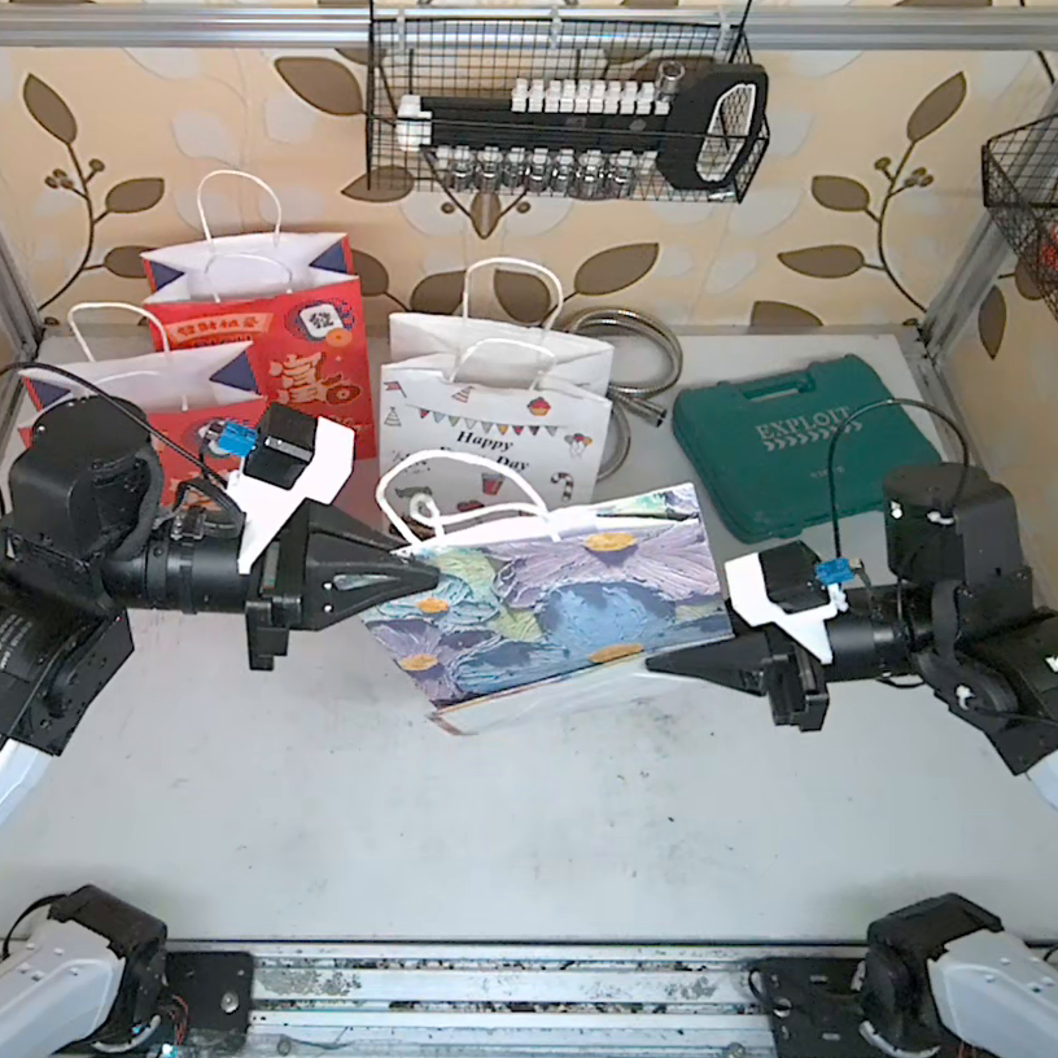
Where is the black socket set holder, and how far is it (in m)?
(575, 136), 0.863 m
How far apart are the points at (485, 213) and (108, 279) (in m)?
0.480
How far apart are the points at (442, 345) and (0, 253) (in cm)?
62.3
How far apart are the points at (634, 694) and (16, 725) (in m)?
0.416
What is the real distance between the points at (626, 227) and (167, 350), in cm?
58.4
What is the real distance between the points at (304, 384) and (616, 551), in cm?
55.4
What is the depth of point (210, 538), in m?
0.510
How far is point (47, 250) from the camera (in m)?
1.176
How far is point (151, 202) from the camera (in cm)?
111.4
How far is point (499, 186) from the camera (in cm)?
90.5
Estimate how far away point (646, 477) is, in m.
1.099
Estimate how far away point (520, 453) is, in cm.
87.7
